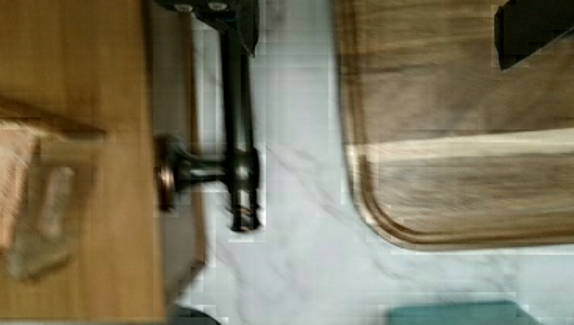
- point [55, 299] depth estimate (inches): 12
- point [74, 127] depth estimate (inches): 10
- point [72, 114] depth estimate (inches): 11
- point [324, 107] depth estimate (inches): 16
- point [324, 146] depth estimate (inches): 16
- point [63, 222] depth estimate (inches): 10
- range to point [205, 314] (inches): 16
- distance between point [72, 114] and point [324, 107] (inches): 8
